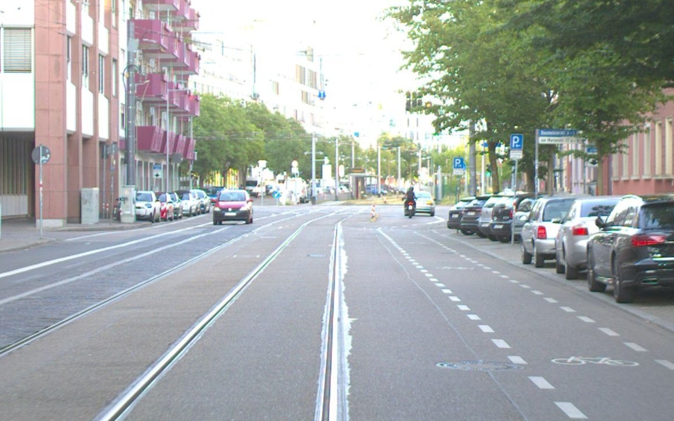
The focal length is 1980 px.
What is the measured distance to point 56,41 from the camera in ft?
260

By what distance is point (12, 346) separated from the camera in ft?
62.2

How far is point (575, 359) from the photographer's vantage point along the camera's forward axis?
18.4 m

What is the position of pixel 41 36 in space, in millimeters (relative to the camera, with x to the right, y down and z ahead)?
(-11833, -6914, 79261)

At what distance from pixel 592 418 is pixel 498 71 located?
4117 centimetres

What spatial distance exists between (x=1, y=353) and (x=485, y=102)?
150ft

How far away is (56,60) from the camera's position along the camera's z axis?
7919 centimetres

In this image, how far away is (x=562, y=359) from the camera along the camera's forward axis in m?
18.4

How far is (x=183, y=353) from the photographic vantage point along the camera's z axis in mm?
18076

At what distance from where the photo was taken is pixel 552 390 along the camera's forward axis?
50.5ft

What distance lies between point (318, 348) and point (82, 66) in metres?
61.8

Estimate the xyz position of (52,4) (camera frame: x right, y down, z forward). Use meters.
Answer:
(-11.34, -8.15, 79.06)

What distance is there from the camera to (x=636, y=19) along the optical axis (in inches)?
1265

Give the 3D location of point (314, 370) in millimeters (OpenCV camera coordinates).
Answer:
(-186, 1311, 16282)

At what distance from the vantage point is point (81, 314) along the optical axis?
23648 millimetres
